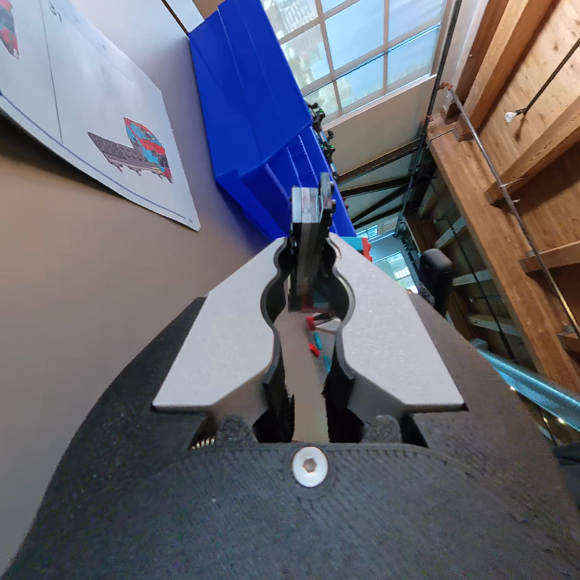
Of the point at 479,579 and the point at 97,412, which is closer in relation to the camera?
the point at 479,579

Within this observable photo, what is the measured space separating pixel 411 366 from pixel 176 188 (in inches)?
7.56

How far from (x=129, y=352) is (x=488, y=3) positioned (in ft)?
14.989

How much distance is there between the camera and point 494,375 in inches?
2.70

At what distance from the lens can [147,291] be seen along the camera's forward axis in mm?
146

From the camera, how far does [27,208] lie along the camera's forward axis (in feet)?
0.350

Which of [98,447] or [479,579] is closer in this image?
[479,579]

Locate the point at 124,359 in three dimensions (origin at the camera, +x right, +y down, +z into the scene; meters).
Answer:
(-0.064, 0.026, 0.122)

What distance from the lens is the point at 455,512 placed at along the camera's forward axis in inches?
1.82

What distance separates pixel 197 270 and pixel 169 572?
164 mm

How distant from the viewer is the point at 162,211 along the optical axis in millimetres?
179

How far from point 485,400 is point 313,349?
1.004 ft

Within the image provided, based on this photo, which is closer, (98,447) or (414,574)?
(414,574)

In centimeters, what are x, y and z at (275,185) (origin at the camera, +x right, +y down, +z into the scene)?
(-1.2, -9.9, 27.1)

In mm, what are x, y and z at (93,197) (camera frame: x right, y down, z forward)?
(-88, -42, 135)

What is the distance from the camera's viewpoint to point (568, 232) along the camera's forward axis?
3.480 m

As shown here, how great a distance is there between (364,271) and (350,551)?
0.076 m

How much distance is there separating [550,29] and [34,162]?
443.2cm

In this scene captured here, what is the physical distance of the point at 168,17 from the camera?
326 millimetres

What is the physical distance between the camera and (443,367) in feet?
0.233

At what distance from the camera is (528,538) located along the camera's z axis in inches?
1.71
